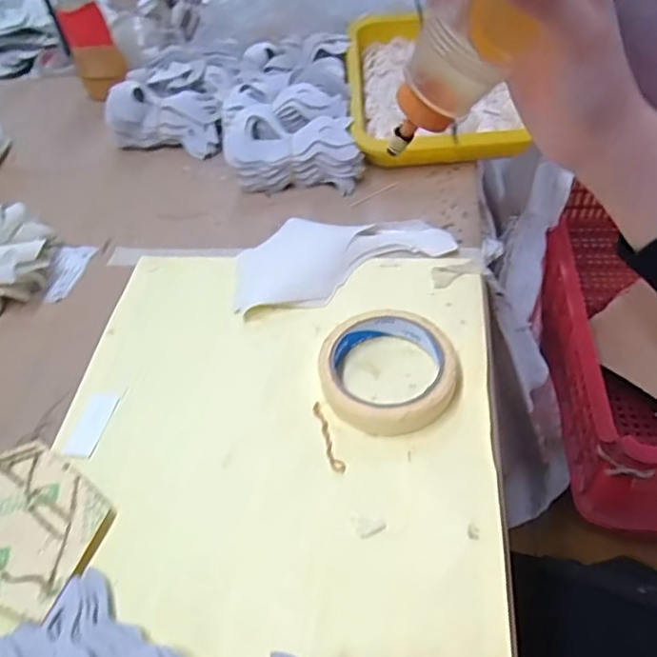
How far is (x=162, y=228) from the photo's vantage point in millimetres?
561

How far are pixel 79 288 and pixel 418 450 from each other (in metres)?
0.335

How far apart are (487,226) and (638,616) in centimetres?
38.3

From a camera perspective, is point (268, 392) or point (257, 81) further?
point (257, 81)

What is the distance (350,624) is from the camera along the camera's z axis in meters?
0.325

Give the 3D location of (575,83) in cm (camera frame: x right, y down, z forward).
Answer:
(11.3, -11.2, 26.3)

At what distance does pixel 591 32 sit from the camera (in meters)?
0.247

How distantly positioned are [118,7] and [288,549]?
102.5 centimetres

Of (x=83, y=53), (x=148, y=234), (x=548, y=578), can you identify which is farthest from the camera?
(x=83, y=53)

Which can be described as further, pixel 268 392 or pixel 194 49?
pixel 194 49

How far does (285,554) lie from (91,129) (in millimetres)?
565

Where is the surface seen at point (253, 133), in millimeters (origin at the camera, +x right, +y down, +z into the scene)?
(-73, -191, 563)

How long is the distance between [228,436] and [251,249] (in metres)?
0.186

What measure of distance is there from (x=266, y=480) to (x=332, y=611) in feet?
0.304

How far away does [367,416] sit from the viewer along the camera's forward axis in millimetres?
391

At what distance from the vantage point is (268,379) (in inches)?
17.14

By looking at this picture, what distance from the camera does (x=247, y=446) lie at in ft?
1.311

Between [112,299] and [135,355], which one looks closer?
[135,355]

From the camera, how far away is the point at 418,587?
0.334 metres

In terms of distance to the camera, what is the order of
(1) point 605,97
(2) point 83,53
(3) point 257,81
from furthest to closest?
(2) point 83,53
(3) point 257,81
(1) point 605,97

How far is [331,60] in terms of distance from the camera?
63.5cm

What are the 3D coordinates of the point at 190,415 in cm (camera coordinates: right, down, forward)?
(-10.0, 6.4, 41.8)

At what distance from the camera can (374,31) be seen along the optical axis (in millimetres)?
671
